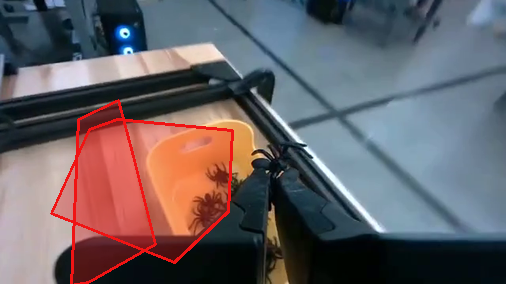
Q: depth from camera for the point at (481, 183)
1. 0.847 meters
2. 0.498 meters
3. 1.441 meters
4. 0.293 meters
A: 3
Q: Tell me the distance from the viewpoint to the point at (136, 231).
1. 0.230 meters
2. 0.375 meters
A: 1
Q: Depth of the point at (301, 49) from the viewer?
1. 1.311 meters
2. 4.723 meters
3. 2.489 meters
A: 3
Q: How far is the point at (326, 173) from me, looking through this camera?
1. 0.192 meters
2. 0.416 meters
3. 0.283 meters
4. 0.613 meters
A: 3
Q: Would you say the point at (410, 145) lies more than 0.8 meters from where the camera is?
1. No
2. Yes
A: 2
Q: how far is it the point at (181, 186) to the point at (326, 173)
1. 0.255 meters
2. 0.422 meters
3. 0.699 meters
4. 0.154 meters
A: 4
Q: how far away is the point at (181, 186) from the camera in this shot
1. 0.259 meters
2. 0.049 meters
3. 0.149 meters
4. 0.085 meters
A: 1
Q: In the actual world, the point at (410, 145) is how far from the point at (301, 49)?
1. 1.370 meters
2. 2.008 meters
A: 1
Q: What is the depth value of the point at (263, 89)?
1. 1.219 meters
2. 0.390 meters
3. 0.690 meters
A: 2
